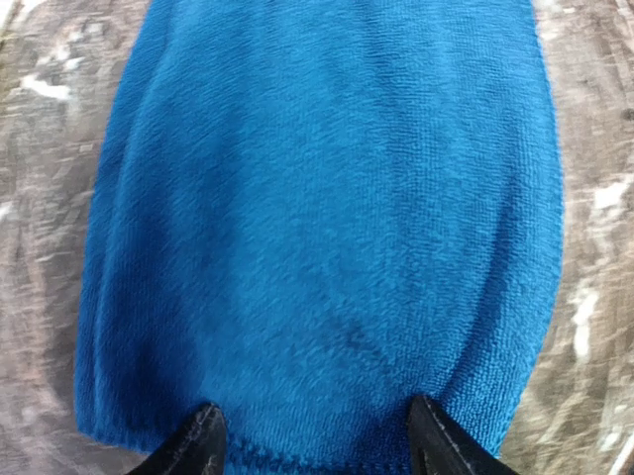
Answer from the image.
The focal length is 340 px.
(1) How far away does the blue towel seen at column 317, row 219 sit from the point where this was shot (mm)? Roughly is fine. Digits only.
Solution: 98
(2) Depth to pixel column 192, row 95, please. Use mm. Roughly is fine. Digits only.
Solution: 98
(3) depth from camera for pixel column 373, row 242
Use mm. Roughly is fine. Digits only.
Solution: 97
